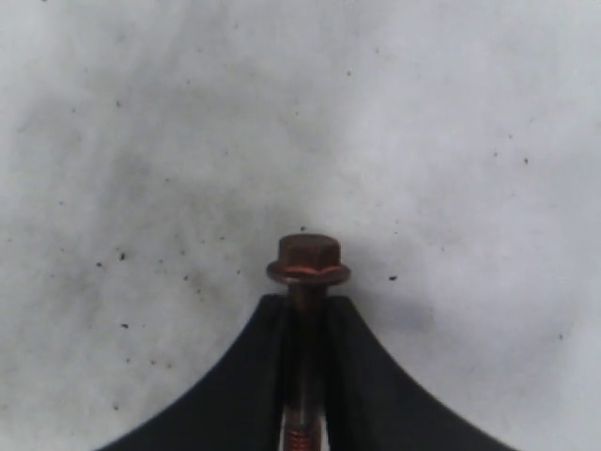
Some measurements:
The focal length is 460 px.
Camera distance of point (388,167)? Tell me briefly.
About 13.2cm from the camera.
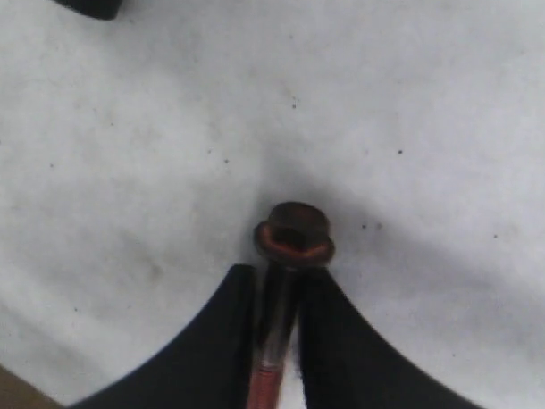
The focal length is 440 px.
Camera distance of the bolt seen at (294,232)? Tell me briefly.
About 10.5cm from the camera.
